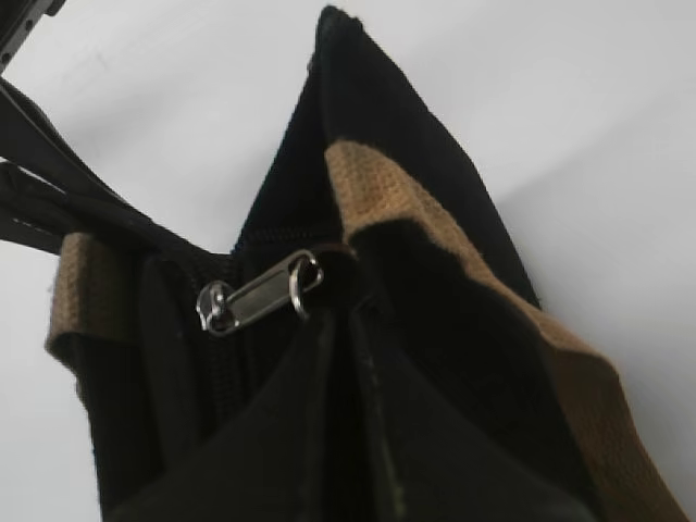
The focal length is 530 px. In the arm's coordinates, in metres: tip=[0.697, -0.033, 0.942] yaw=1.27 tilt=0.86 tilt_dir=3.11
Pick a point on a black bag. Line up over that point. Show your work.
Black bag: at (363, 364)
Going straight down, the gripper lands at: (442, 414)
Error right in the image ≈ 0.010 m, after correcting for the viewing angle (in raw pixels, the point is left of the landing spot)
Error up in the image ≈ -0.007 m, after correcting for the viewing angle (in raw pixels, the point is above the landing spot)
Image right, in the arm's axes = (cos(yaw), sin(yaw)) = (cos(1.27), sin(1.27)) = (0.296, 0.955)
Image up, in the arm's axes = (-sin(yaw), cos(yaw)) = (-0.955, 0.296)
Move = error right * image right + error up * image up = 0.010 * (0.296, 0.955) + (-0.007) * (-0.955, 0.296) = (0.010, 0.007) m
Goal = tip + move = (0.697, -0.033) + (0.010, 0.007) = (0.707, -0.026) m
Distance to move = sqrt(0.010^2 + 0.007^2) = 0.012 m
Lined up to begin with (within 0.02 m)? 0.012 < 0.02, so yes
